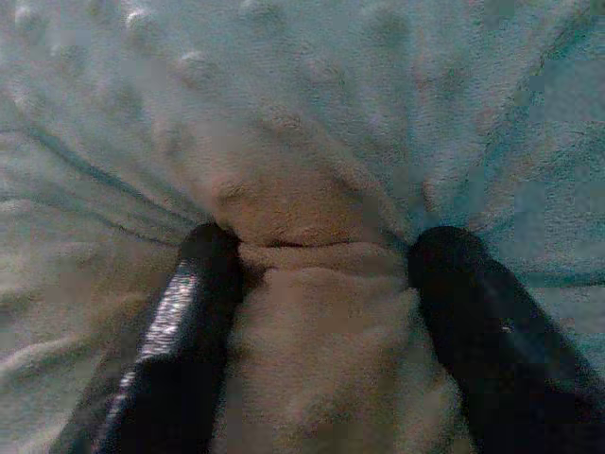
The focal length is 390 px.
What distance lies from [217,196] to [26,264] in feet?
0.17

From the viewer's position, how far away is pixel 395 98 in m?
0.08

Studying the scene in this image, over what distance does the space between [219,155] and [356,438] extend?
0.196 feet

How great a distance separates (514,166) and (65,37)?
4.40 inches

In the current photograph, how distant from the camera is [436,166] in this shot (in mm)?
87

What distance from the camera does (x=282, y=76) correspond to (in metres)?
0.08

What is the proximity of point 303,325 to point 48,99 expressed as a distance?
0.09m

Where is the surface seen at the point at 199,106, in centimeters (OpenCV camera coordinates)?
(-2.3, -2.6, 8.3)

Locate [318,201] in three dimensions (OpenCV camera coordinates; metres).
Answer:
(0.002, -0.005, 0.082)

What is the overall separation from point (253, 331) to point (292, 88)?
0.05 m

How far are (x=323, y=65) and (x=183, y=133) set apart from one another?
0.110 ft

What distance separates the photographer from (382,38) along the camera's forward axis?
0.08 meters

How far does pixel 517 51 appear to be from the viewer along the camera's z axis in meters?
0.08

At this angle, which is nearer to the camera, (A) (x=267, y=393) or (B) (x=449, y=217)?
(A) (x=267, y=393)

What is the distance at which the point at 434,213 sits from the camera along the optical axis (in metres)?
0.09

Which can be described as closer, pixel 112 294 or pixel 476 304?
pixel 476 304

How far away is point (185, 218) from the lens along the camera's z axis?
0.09 meters

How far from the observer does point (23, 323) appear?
0.08 meters

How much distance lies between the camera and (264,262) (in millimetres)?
83

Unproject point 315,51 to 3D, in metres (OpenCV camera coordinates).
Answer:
(0.002, -0.037, 0.081)

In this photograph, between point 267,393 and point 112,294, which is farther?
point 112,294
